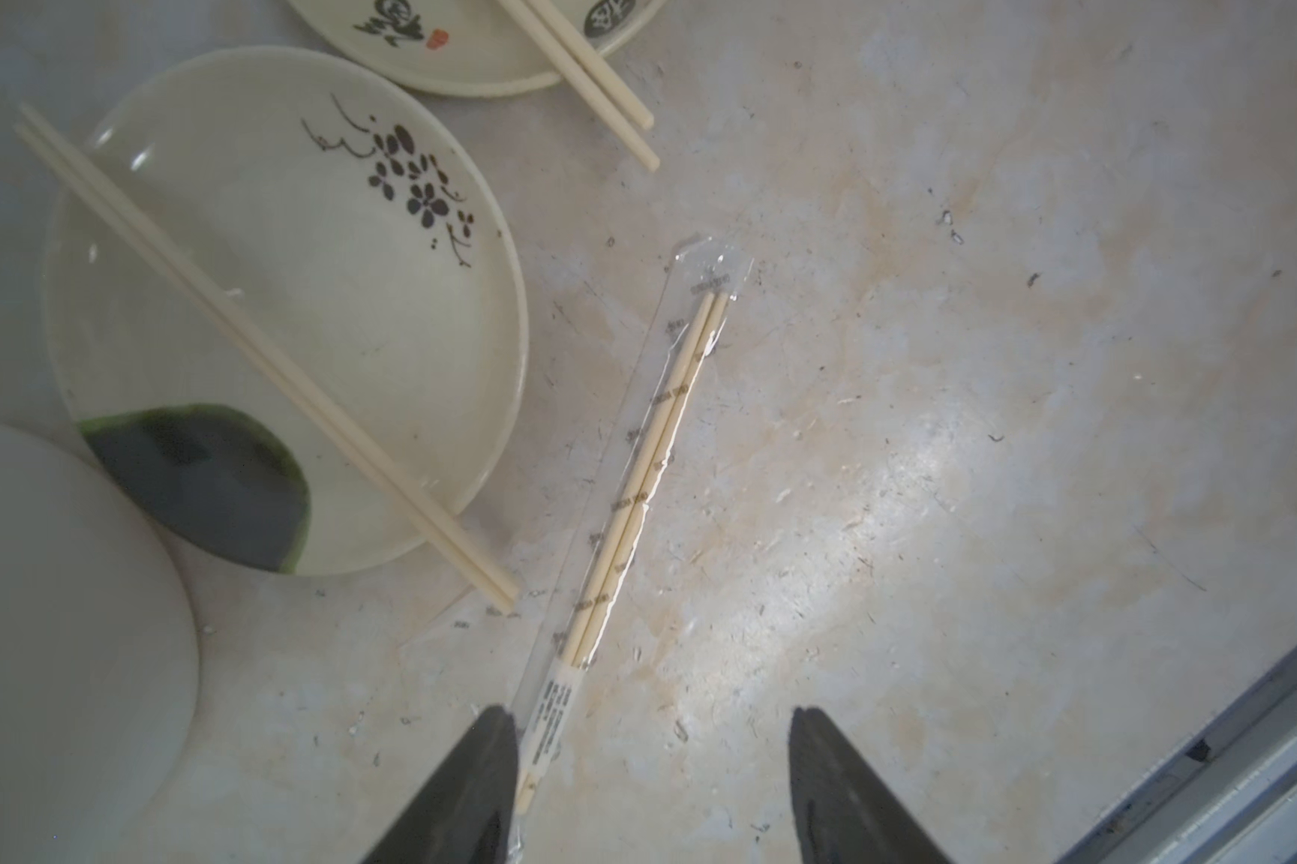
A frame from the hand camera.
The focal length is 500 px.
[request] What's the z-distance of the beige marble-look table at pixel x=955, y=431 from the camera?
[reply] Roughly 18.0 centimetres.
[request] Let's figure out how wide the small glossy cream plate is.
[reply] Roughly 15.1 centimetres.
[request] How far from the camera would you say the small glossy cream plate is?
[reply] Roughly 15.8 centimetres.
